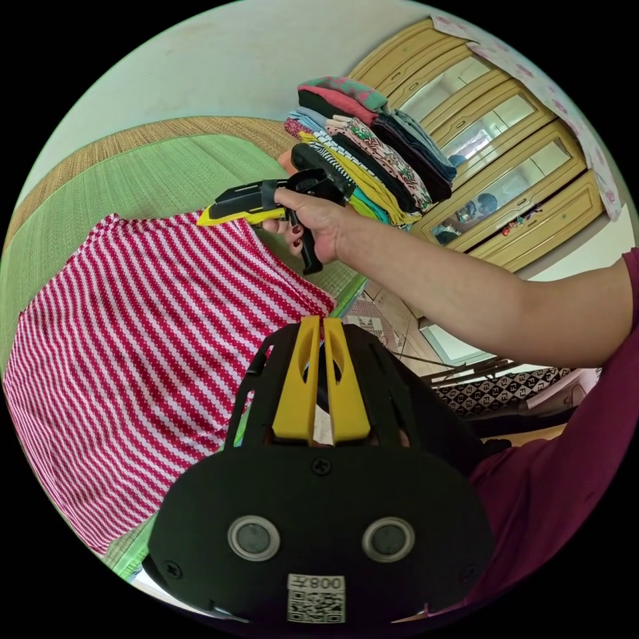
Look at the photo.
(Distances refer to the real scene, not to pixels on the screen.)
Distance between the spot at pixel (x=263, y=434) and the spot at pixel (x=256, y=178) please Around 72.3 centimeters
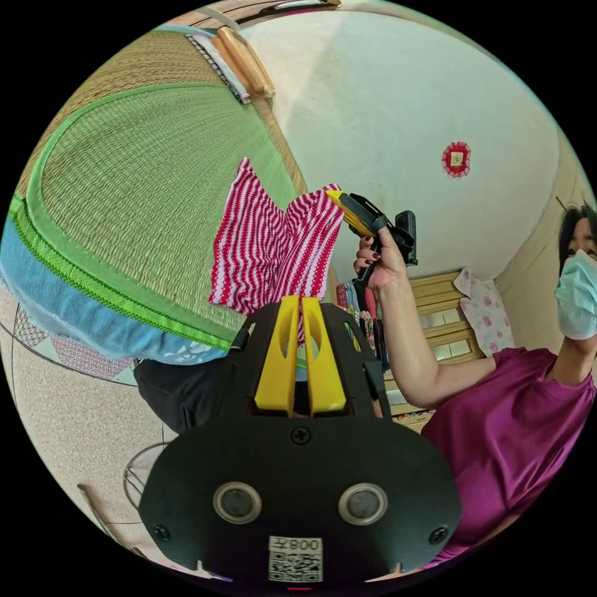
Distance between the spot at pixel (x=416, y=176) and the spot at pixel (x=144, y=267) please Around 173.5 centimeters
